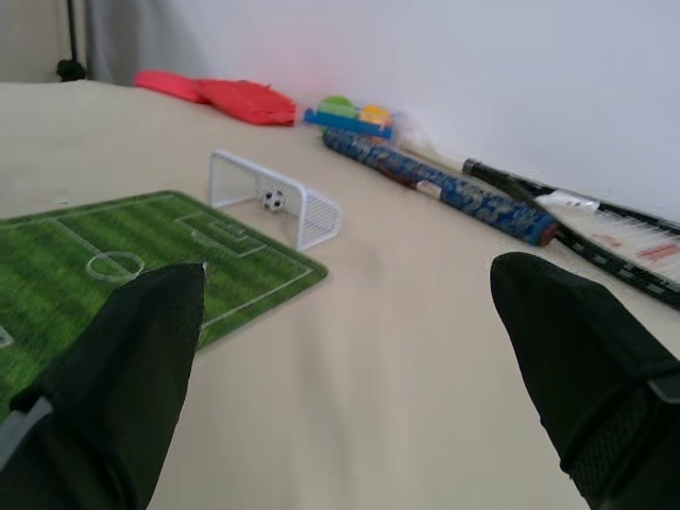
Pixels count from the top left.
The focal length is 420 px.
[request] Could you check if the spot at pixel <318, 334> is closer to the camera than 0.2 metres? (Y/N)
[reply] N.
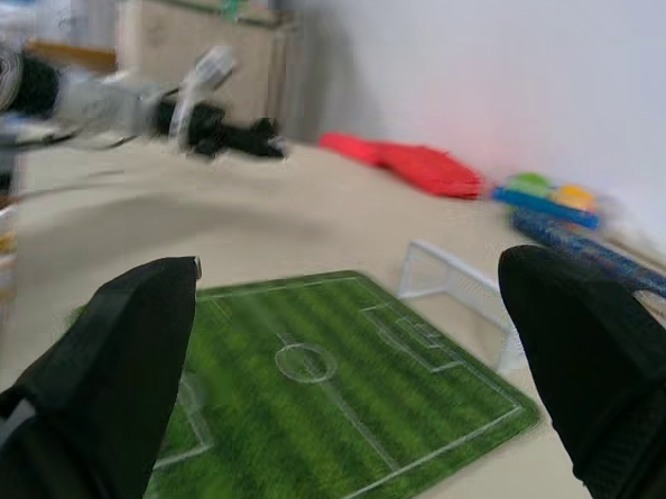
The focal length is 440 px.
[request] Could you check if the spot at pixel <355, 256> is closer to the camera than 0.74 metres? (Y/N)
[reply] Y.
